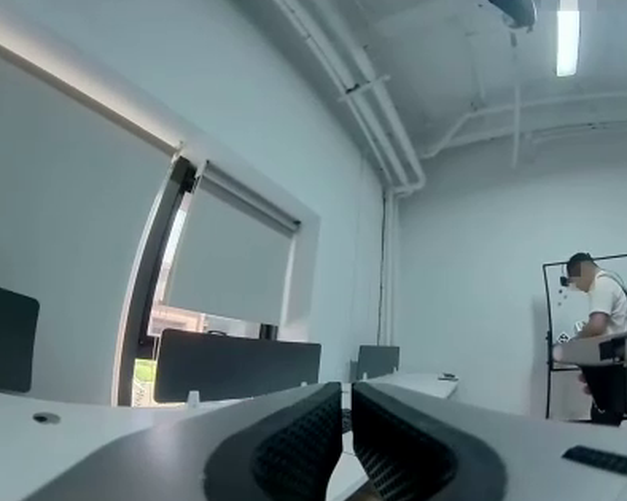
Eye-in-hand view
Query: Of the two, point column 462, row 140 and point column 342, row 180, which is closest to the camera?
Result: Point column 342, row 180.
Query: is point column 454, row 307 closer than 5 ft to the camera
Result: No.
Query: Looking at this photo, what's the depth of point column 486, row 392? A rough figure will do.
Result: 5 ft.
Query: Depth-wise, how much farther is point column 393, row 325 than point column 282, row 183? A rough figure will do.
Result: 3 ft.
